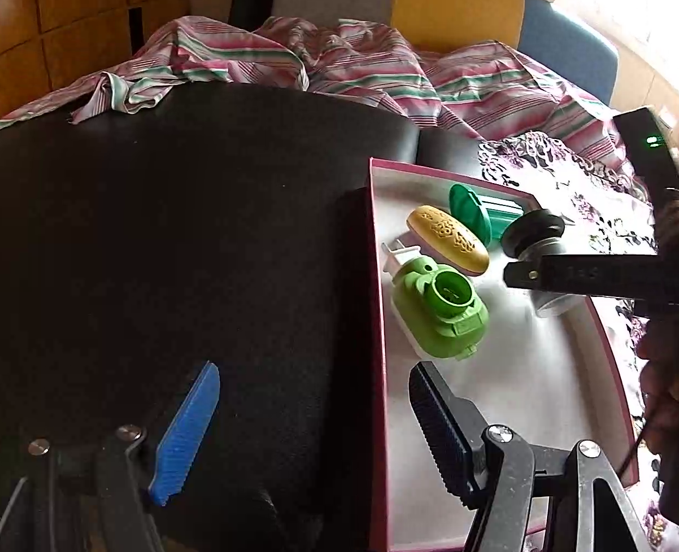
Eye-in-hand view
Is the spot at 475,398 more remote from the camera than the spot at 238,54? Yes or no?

no

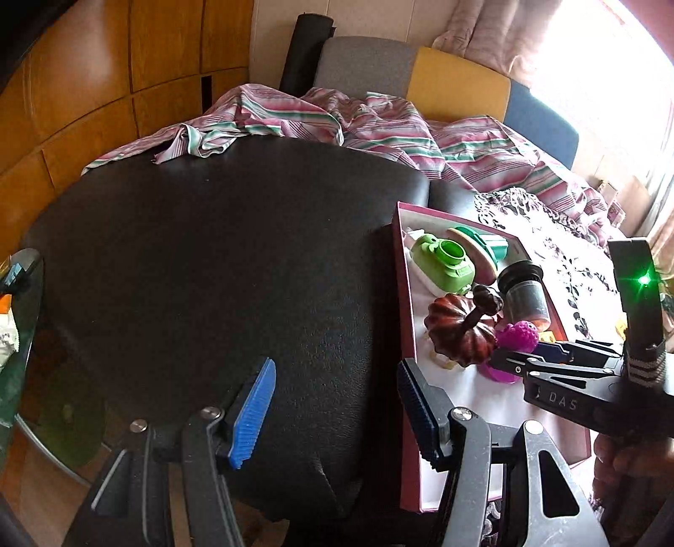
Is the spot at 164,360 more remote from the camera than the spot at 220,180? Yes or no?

no

